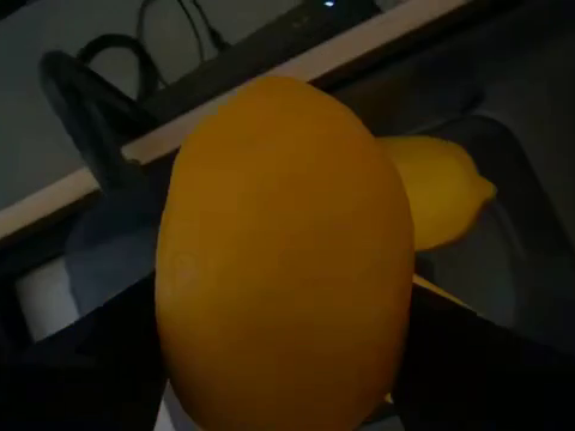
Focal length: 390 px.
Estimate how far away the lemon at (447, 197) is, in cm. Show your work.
Actual span ~ 4.0 cm
Edges: (428, 137), (460, 235)
Span in the image = sqrt((460 - 428)**2 + (235 - 137)**2) = 103 px
Distance from the camera = focal length * actual span / span in the image = 390 * 4.0 / 103 = 15.1 cm
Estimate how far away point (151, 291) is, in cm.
8.7
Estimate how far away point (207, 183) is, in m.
0.074
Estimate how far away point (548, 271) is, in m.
0.182
